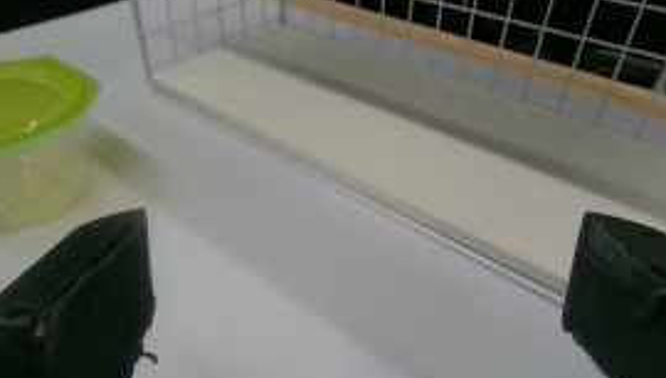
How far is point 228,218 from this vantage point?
30.2 cm

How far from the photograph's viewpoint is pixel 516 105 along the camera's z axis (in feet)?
1.28

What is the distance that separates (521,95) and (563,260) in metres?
0.19

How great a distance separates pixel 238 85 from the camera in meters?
0.41

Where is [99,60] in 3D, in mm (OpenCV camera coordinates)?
(-207, -114, 471)

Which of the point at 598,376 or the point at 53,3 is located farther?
the point at 53,3

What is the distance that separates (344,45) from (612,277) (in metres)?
0.41

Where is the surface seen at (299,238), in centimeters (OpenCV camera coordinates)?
(-1.8, 2.7, 29.1)

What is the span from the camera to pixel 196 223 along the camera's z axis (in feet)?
0.98

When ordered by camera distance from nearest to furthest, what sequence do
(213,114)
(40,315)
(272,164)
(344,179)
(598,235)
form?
1. (40,315)
2. (598,235)
3. (344,179)
4. (272,164)
5. (213,114)

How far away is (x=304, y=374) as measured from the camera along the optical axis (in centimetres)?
22.2

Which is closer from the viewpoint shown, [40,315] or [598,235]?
[40,315]

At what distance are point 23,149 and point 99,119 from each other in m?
0.14

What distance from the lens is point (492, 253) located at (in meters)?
0.28

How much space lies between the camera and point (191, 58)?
0.44 metres

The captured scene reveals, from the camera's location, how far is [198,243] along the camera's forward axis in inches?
11.19

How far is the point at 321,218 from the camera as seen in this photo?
0.30m

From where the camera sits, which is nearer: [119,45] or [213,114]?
[213,114]

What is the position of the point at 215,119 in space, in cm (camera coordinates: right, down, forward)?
(-8.4, -4.9, 38.1)

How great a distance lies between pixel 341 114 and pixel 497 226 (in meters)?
0.14

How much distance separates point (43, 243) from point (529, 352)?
0.816 ft

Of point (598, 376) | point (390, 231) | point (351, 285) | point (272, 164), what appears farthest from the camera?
point (272, 164)

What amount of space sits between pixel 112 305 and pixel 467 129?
318mm
